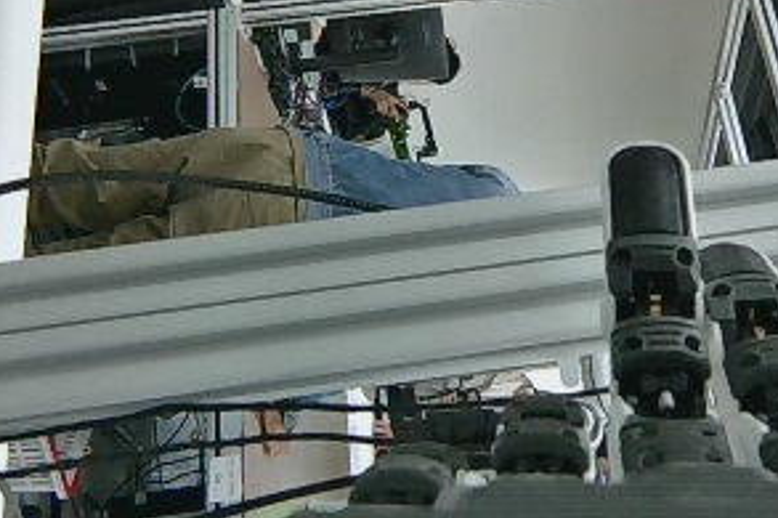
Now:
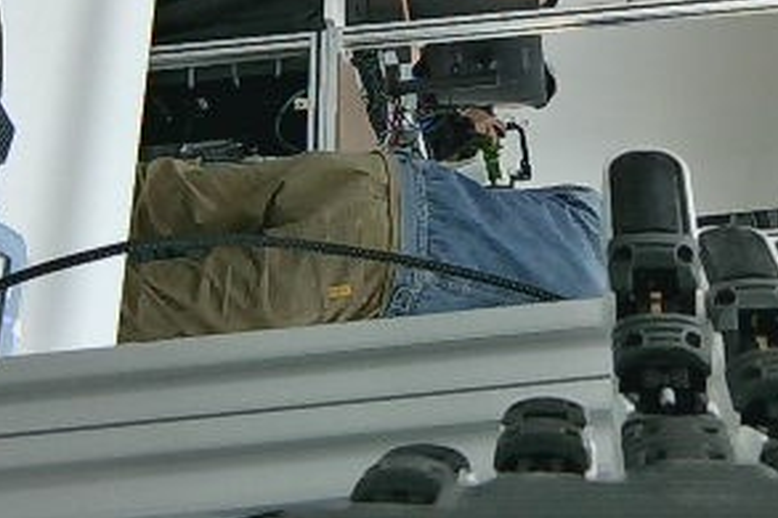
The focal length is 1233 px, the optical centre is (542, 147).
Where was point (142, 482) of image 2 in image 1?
[41, 382]
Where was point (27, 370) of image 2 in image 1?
out of view
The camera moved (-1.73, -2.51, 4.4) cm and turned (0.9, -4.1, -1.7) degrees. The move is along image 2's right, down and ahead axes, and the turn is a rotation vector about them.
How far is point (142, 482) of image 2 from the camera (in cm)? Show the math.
Same point in image 1: (41, 382)
Lens distortion: small
Corrected for the turn = (41, 382) rotated by (-0.9, 4.1, 1.7) degrees = (133, 382)
Disparity in y = 382 - 482 = -100 px
Pixels from centre = 382 - 147 = 235 px
Depth = (focal length * move down - pixels from centre * move ahead) / disparity = (1233 * (-2.51) - 235 * 4.4) / (-100) = (-3094.83 - 1034) / (-100) = -4128.83 / (-100) = 41.3 cm
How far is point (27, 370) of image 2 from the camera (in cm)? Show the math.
Same point in image 1: out of view, so can't triangulate
Depth ~ 43.1 cm
